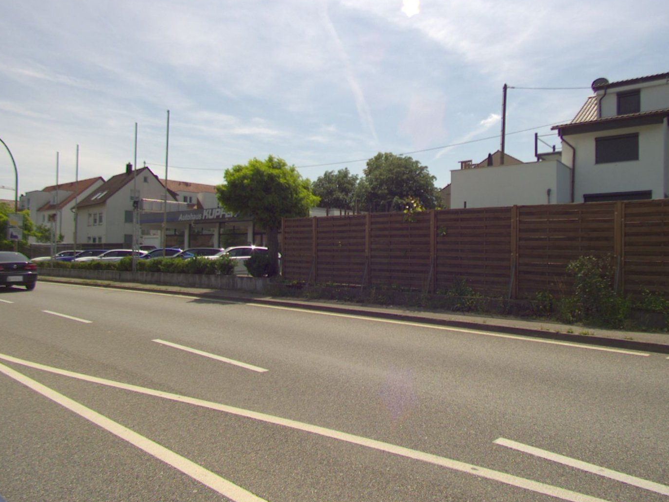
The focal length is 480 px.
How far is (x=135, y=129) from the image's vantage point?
23.0 metres

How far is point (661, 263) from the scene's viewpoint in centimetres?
784

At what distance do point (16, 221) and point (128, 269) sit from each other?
17.4m

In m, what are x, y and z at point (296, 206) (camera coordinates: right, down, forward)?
(-1.22, -1.39, 15.72)

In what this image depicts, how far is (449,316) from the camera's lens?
909cm

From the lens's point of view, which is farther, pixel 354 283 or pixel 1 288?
pixel 1 288

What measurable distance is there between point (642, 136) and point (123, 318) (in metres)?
20.9

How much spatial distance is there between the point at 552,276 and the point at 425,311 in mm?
2529

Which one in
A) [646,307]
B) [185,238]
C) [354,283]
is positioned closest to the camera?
[646,307]

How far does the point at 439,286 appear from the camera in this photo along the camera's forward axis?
416 inches

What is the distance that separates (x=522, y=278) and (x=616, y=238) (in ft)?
6.02

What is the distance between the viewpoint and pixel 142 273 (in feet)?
69.1

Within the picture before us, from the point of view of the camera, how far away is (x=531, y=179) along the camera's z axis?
67.7ft

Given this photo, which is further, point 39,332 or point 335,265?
point 335,265

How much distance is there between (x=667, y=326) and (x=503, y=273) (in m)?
2.95

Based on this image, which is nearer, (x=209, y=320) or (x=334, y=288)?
(x=209, y=320)

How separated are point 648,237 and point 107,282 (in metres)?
21.8

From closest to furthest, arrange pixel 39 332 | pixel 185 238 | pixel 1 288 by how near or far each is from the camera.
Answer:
pixel 39 332 < pixel 1 288 < pixel 185 238

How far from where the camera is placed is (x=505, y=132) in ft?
93.9

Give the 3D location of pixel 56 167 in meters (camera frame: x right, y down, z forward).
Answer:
(-16.74, -4.92, 29.87)

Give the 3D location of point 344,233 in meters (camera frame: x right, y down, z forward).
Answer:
(0.26, -0.46, 12.51)

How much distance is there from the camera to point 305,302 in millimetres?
12223

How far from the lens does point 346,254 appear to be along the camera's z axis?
12.5 metres
